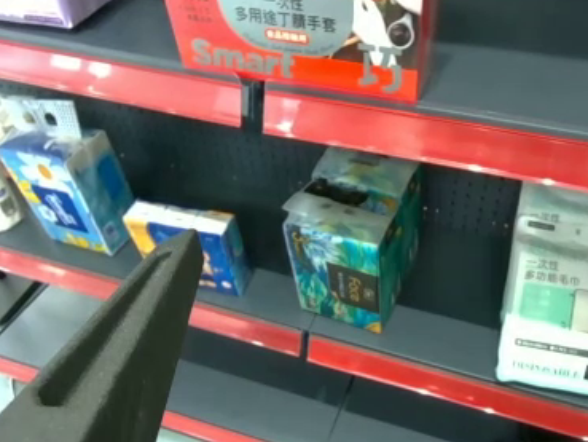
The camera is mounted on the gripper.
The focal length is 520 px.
The teal box at (64, 169) is roughly 0.160 meters across.
